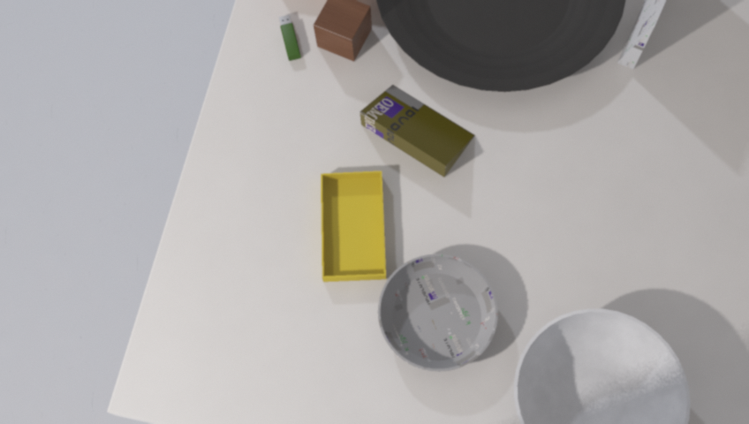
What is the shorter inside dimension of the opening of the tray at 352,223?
~6 cm
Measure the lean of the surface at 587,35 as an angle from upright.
~66 degrees
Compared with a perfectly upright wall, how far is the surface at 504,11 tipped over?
~90 degrees
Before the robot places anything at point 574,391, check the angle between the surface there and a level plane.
~0 degrees
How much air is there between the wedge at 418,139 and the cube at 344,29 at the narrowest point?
~5 cm
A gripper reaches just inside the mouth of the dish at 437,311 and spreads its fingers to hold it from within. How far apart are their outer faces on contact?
~11 cm
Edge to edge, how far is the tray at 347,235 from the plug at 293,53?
~14 cm
